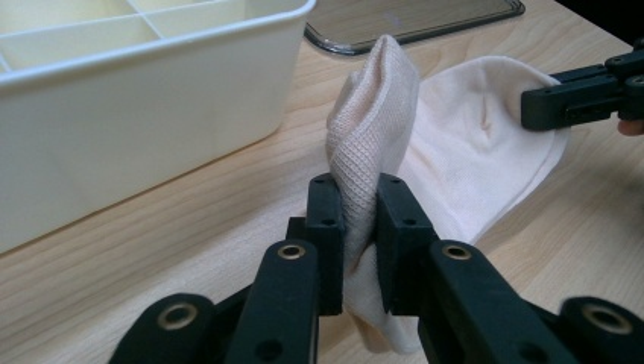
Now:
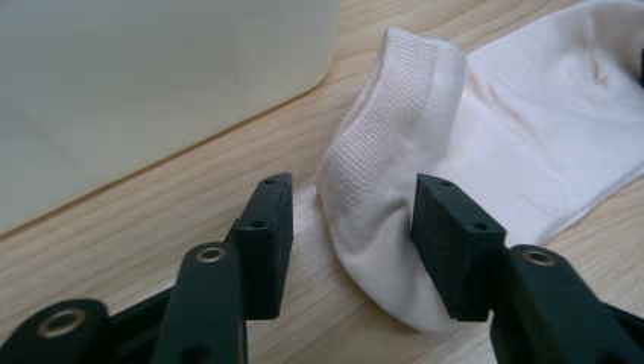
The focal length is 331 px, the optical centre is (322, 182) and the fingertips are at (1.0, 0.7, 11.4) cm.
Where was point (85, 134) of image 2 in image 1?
[92, 170]
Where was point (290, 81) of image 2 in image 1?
[252, 130]
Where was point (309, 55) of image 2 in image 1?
[267, 112]
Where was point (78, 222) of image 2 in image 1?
[69, 242]
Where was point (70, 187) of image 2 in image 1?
[68, 212]
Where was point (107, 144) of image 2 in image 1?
[106, 178]
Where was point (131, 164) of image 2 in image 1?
[120, 194]
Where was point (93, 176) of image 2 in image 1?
[88, 203]
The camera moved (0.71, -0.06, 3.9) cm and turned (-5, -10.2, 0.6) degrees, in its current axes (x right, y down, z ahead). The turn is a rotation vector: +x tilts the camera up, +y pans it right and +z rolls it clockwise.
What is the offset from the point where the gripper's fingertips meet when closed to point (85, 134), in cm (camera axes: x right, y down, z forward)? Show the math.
Same point in image 1: (92, 170)
Lens distortion: small
Corrected for the turn = (92, 170) rotated by (5, 10.2, -0.6) degrees = (169, 145)
Parallax in x = 169 - 85 = 84 px
Pixels from centre = 169 - 322 = -153 px
Depth = (focal length * move right - pixels from centre * move ahead) / parallax = (331 * 0.71 - (-153) * 3.9) / 84 = (235.01 - (-596.7)) / 84 = 831.71 / 84 = 9.9 cm
Right of the camera = (x - centre x) * depth / focal length = (85 - 322) * 9.9 / 331 = -7.1 cm
Down from the camera = (y - centre y) * depth / focal length = (134 - 182) * 9.9 / 331 = -1.4 cm
Offset = (right, down, depth) - fingertips = (-7.1, -1.4, 9.9) - (1.0, 0.7, 11.4) = (-8.1, -2.1, -1.5) cm
Between the fingers? no
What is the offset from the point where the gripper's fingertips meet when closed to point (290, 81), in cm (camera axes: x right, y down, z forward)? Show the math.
Same point in image 1: (252, 130)
Lens distortion: small
Corrected for the turn = (252, 130) rotated by (5, 10.2, -0.6) degrees = (311, 102)
Parallax in x = 311 - 290 = 21 px
Pixels from centre = 311 - 322 = -11 px
Depth = (focal length * move right - pixels from centre * move ahead) / parallax = (331 * 0.71 - (-11) * 3.9) / 21 = (235.01 - (-42.9)) / 21 = 277.91 / 21 = 13.2 cm
Right of the camera = (x - centre x) * depth / focal length = (290 - 322) * 13.2 / 331 = -1.3 cm
Down from the camera = (y - centre y) * depth / focal length = (81 - 182) * 13.2 / 331 = -4.0 cm
Offset = (right, down, depth) - fingertips = (-1.3, -4.0, 13.2) - (1.0, 0.7, 11.4) = (-2.3, -4.7, 1.8) cm
Between the fingers? no
